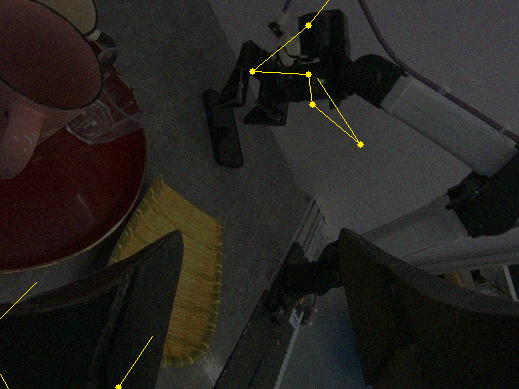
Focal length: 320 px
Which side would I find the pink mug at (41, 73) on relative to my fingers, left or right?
Left
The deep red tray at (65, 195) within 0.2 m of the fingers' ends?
Nope
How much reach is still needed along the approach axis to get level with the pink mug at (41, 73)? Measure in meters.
0.163 m
